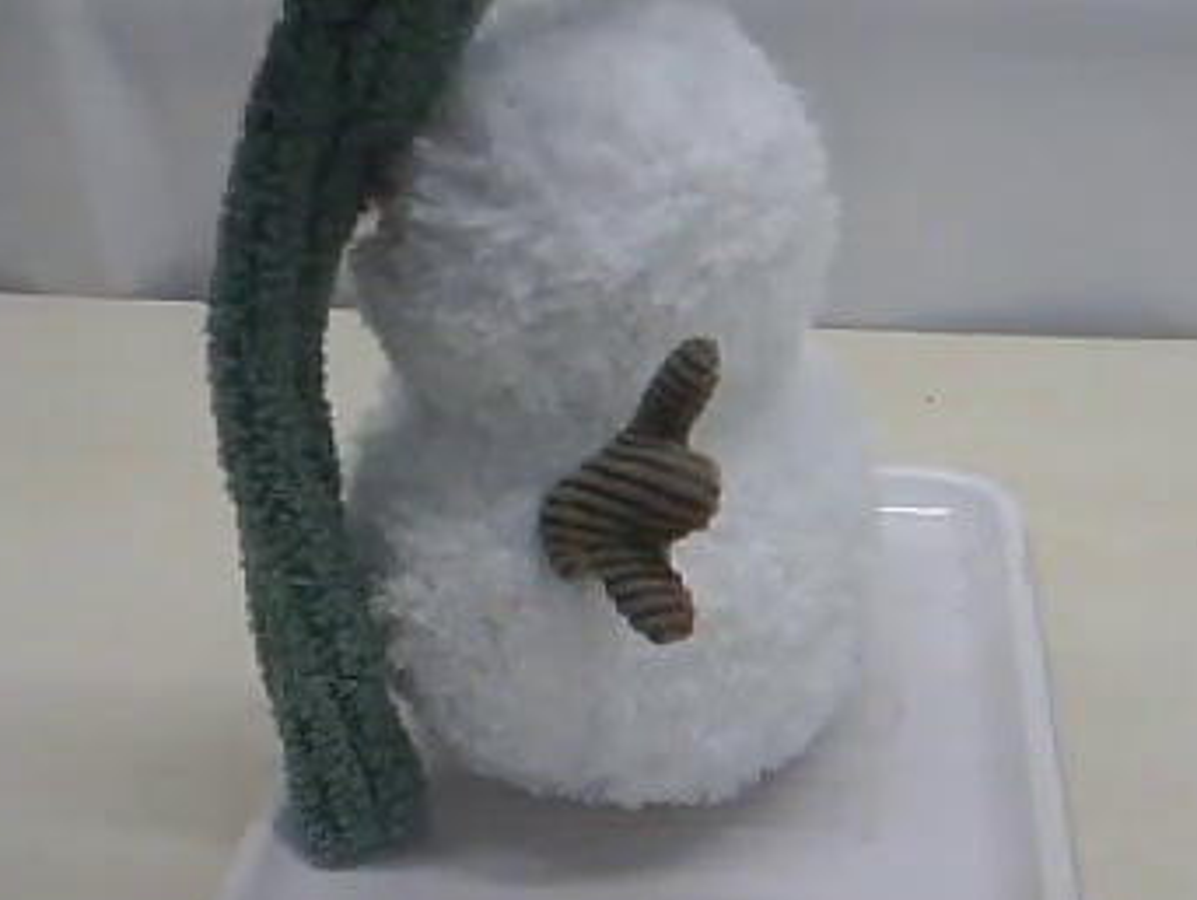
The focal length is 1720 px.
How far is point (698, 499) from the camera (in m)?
0.324
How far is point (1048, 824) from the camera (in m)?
0.421
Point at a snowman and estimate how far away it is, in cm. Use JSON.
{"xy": [610, 492], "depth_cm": 33.5}
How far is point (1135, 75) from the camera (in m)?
0.630
